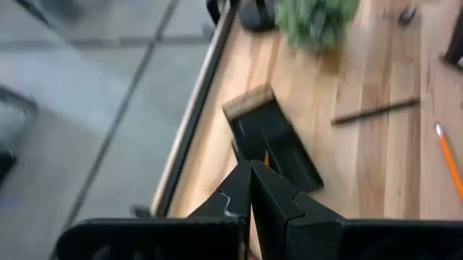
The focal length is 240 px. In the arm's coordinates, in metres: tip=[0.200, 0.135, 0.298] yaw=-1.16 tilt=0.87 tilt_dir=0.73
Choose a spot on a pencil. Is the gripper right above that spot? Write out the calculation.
Pencil: pixel (443, 139)
Where the gripper would land: (308, 226)
Gap right in the picture ≈ 0.215 m
Gap up in the picture ≈ 0.118 m
Picture right, in the arm's axes = (cos(yaw), sin(yaw)) = (cos(-1.16), sin(-1.16)) = (0.399, -0.917)
Picture up, in the arm's axes = (-sin(yaw), cos(yaw)) = (0.917, 0.399)
Move = gap right · picture right + gap up · picture up = 0.215 · (0.399, -0.917) + 0.118 · (0.917, 0.399) = (0.194, -0.150) m
Goal = tip + move = (0.200, 0.135) + (0.194, -0.150) = (0.394, -0.015) m
Distance to move = √(0.194² + (-0.150)²) = 0.245 m
Lined up (within 0.02 m)? 0.245 ≥ 0.02, so no
